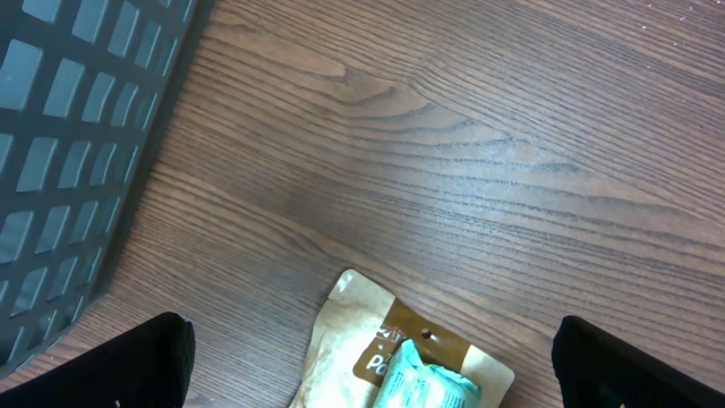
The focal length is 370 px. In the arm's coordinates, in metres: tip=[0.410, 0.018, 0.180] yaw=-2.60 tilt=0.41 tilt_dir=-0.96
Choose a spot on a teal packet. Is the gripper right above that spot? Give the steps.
Teal packet: at (421, 385)
Where the gripper would land: (371, 238)
Error right in the image ≈ 0.036 m
Error up in the image ≈ -0.095 m
Image right, in the arm's axes = (cos(yaw), sin(yaw)) = (cos(-2.60), sin(-2.60)) = (-0.857, -0.516)
Image up, in the arm's axes = (-sin(yaw), cos(yaw)) = (0.516, -0.857)
Move = error right × image right + error up × image up = 0.036 × (-0.857, -0.516) + (-0.095) × (0.516, -0.857) = (-0.080, 0.063) m
Goal = tip + move = (0.410, 0.018) + (-0.080, 0.063) = (0.330, 0.081) m
Distance to move = √((-0.080)² + 0.063²) = 0.102 m
Lined up (within 0.02 m)? 0.102 ≥ 0.02, so no
